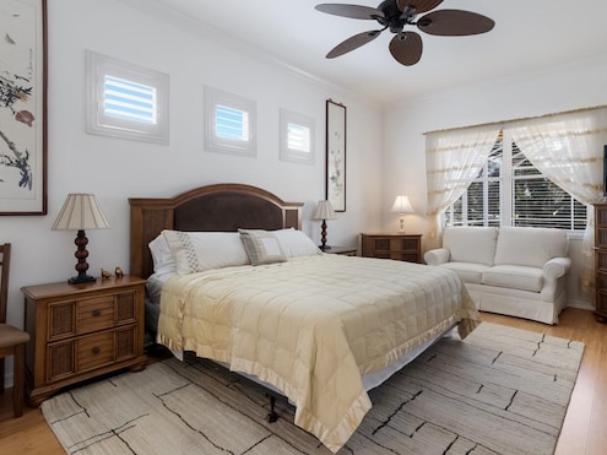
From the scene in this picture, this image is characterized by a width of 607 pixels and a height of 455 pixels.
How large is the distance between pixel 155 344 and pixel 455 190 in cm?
438

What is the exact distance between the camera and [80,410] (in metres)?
2.22

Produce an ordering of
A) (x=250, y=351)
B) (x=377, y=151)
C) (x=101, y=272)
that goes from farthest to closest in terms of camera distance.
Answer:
(x=377, y=151), (x=101, y=272), (x=250, y=351)

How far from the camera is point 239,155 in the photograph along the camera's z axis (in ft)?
12.9

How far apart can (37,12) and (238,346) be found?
2761 mm

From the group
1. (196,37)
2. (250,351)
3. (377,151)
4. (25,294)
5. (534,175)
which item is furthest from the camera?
(377,151)

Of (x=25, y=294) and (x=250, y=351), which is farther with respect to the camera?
(x=25, y=294)

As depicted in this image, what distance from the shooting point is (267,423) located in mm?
2045

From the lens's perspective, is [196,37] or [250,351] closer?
[250,351]

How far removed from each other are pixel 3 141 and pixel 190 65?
5.56 ft

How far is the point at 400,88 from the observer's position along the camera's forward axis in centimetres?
514

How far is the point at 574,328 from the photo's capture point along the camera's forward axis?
358cm

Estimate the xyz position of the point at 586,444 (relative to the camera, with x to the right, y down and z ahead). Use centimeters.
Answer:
(148, 113, 181)

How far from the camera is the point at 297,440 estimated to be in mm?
1892

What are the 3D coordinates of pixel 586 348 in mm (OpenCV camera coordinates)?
(2506, 1069, 3045)

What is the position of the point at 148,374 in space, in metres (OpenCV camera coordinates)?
(-1.13, 1.08, 2.68)

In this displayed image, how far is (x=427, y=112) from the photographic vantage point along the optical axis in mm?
5448

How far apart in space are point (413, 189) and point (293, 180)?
7.27 feet

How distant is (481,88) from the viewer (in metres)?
4.88

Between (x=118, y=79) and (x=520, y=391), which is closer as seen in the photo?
(x=520, y=391)

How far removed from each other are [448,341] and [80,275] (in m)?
3.11

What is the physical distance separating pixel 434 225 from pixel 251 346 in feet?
13.5

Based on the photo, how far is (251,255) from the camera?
328 centimetres
